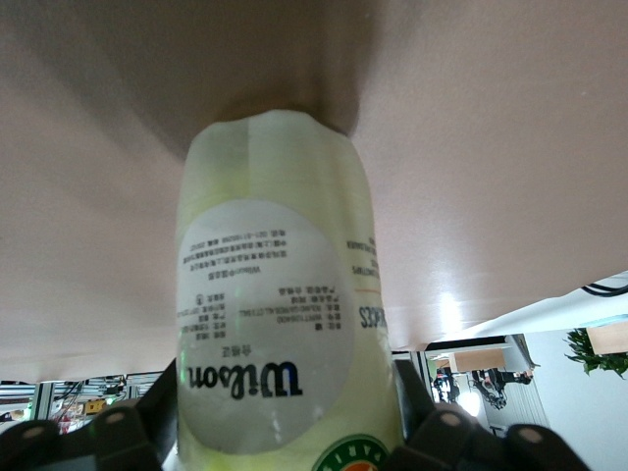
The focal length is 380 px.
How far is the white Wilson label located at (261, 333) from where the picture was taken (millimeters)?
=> 113 millimeters or so.
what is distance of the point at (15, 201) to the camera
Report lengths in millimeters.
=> The point at (15, 201) sits about 179 millimeters away.
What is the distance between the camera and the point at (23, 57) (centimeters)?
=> 10.8 centimeters or so.
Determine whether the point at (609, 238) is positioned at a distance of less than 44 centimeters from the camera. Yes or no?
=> Yes.
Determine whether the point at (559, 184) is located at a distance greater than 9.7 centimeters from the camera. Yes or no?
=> Yes.
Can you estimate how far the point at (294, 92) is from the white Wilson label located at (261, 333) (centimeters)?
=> Looks like 8.1 centimeters.
